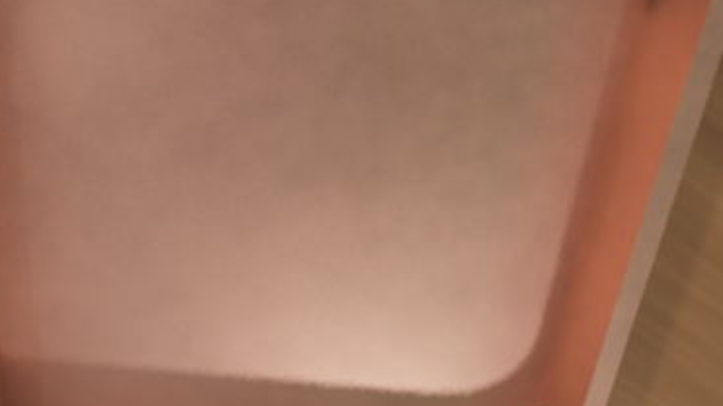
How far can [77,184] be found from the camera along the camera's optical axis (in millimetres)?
212

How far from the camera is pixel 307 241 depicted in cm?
22.1

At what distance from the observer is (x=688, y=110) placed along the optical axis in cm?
17.3

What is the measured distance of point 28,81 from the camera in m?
0.199

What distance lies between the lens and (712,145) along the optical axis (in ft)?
0.701

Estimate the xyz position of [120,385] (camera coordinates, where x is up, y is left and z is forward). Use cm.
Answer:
(-5.4, 7.2, 24.3)

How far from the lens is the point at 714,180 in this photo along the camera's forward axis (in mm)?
218

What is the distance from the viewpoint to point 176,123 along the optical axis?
205 mm

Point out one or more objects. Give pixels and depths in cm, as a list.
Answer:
- tray [286, 184]: 21.3 cm

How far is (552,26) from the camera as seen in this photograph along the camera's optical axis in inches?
7.69
